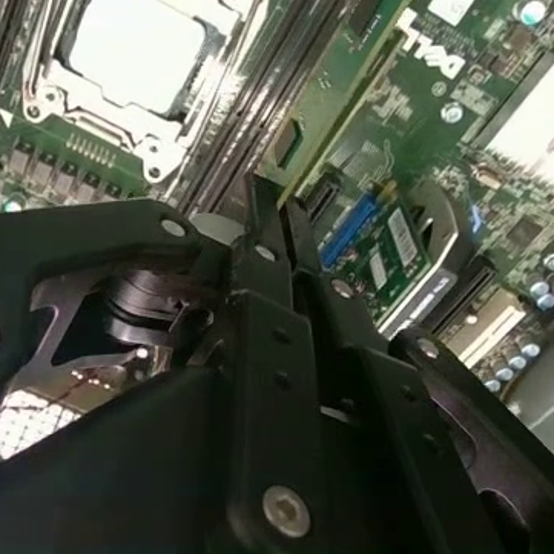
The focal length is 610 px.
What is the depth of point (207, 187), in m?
0.27
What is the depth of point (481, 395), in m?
0.12
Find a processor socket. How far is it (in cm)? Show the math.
Location: (149, 20)
Endpoints: (42, 11), (234, 74)
Size in pixels = √((234 - 42)² + (74 - 11)²) = 202 px
Physical size ≈ 7.6 cm
Distance = focal length × physical size / size in pixels = 610 × 7.6 / 202 = 23.0 cm
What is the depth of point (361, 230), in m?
0.26
